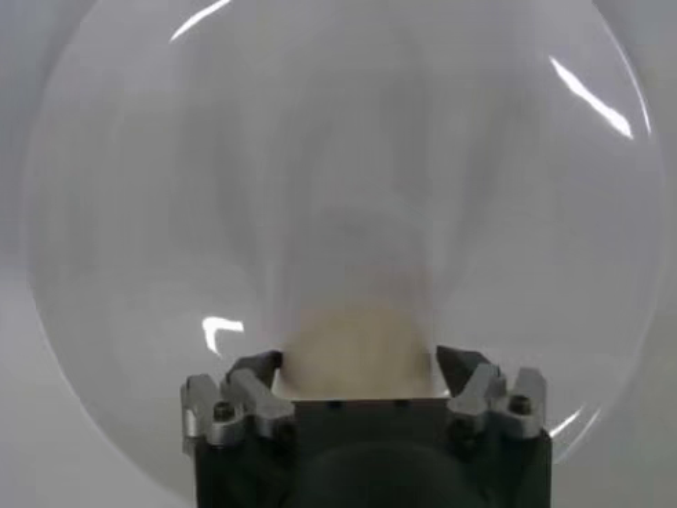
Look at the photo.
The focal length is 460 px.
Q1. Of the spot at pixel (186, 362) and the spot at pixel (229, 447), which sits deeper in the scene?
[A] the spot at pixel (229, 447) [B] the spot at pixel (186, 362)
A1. [B] the spot at pixel (186, 362)

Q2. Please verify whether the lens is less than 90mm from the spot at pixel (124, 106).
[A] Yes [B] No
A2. [B] No

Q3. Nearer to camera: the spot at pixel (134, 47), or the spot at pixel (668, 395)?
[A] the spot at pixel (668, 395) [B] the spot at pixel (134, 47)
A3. [B] the spot at pixel (134, 47)

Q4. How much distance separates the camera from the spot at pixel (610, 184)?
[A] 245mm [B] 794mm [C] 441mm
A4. [A] 245mm

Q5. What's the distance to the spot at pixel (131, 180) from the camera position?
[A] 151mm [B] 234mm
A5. [B] 234mm

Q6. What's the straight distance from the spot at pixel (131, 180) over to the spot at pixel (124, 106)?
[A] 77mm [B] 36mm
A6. [B] 36mm

